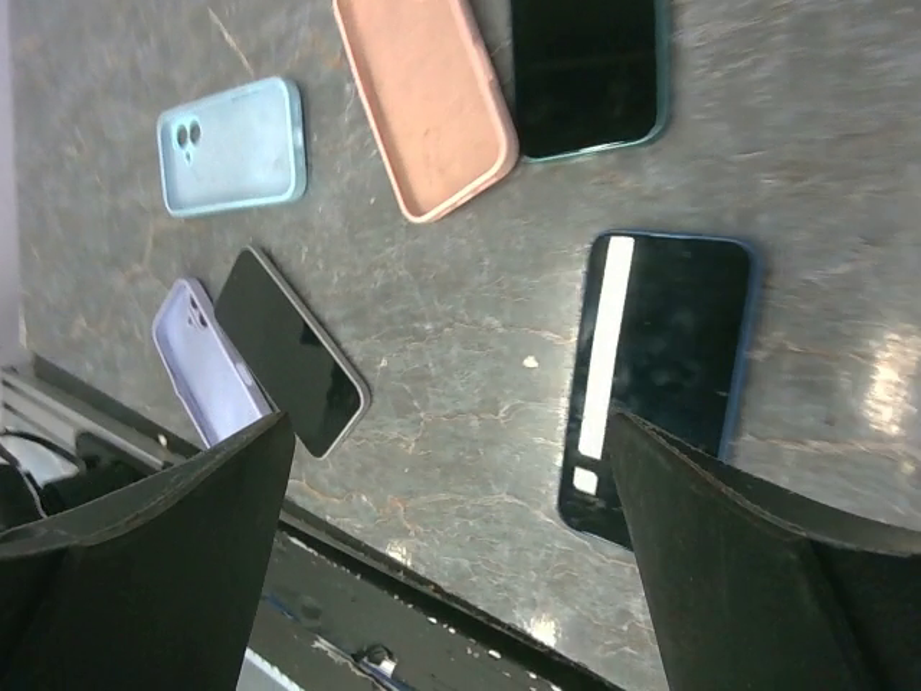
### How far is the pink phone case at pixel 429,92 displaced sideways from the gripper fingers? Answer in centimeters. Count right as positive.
-1.2

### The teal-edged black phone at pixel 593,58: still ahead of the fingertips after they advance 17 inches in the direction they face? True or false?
False

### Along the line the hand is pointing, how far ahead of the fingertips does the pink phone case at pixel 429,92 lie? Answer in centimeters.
21.8

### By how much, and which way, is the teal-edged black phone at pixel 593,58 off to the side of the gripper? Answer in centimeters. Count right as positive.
6.3

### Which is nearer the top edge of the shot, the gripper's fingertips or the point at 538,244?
The point at 538,244

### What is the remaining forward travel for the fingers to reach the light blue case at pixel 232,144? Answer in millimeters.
288

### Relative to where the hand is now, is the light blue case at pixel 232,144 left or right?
left

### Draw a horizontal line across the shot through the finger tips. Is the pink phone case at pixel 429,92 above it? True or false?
True

